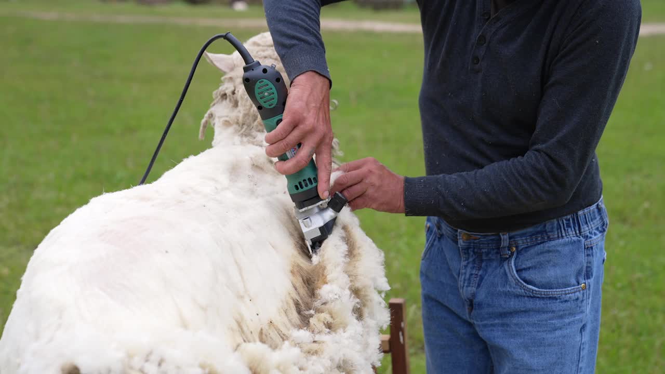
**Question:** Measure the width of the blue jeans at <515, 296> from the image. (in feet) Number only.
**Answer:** 1.2

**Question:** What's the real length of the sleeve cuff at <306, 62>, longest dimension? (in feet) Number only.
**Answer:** 0.3

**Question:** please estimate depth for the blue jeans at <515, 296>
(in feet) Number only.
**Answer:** 6.0

